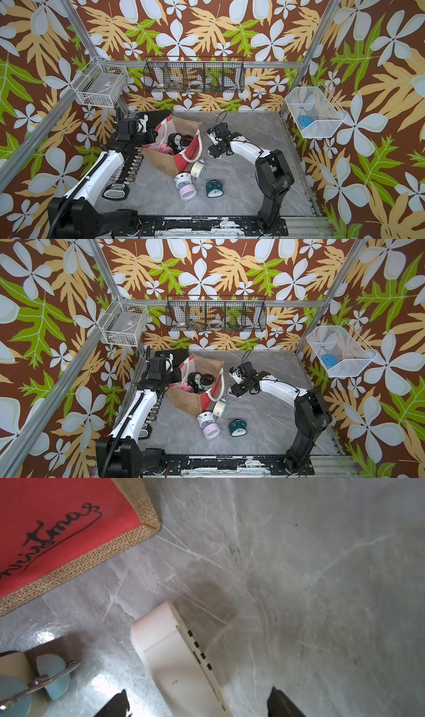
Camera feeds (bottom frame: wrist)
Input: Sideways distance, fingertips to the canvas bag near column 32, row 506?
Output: Left by 8.0cm.
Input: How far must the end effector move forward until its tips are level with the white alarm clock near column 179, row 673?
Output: ~1.8cm.
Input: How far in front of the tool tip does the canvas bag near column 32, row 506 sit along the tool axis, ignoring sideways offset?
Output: ~3.6cm.
